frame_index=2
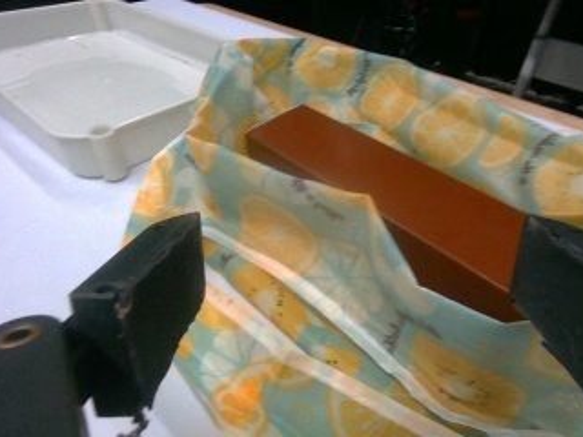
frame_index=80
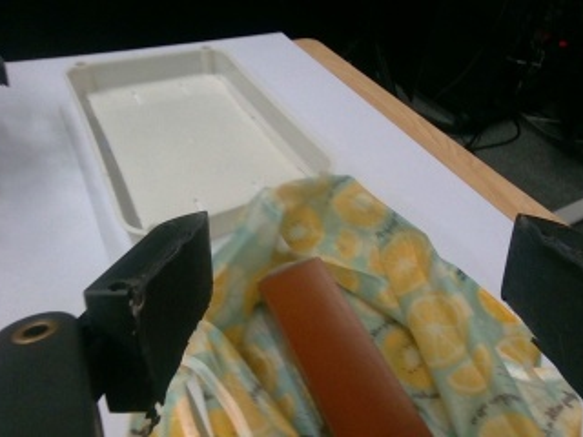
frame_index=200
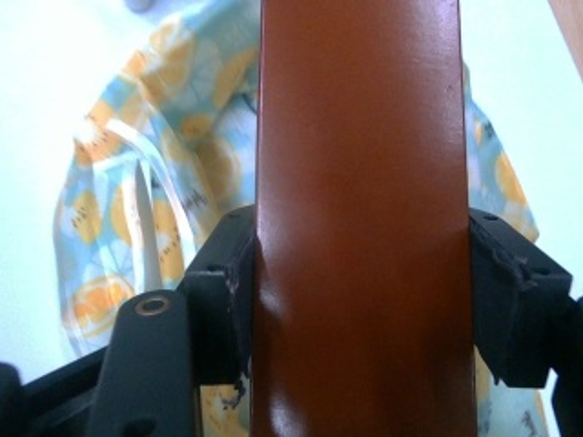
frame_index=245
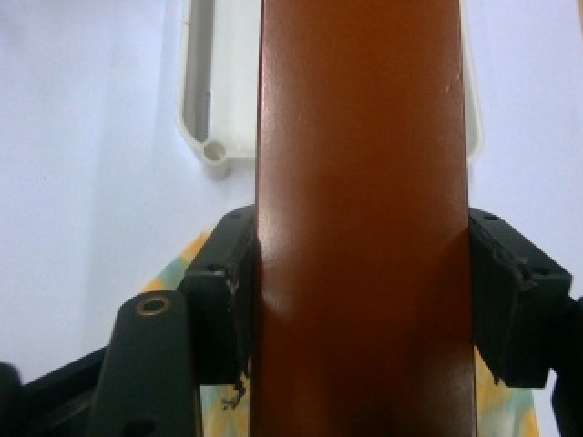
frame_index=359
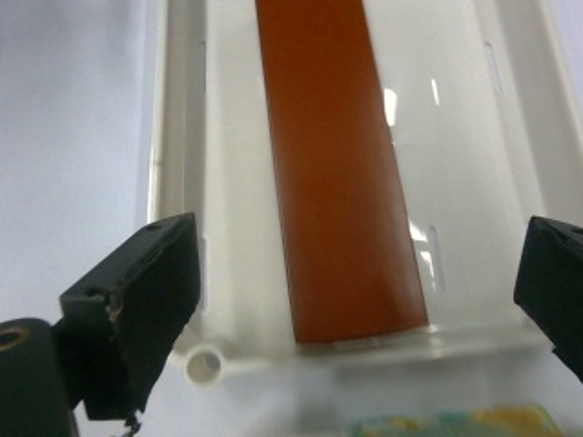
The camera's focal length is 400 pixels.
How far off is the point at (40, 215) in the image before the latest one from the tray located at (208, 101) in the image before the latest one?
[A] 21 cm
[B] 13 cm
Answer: [B] 13 cm
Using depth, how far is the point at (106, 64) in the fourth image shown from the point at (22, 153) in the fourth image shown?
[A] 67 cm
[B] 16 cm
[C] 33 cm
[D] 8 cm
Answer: [D] 8 cm
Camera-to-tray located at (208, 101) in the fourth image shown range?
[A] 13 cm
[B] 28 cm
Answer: [B] 28 cm
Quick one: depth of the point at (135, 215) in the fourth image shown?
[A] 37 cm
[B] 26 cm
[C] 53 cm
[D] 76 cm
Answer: [B] 26 cm
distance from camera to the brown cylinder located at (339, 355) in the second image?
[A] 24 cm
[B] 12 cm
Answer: [A] 24 cm
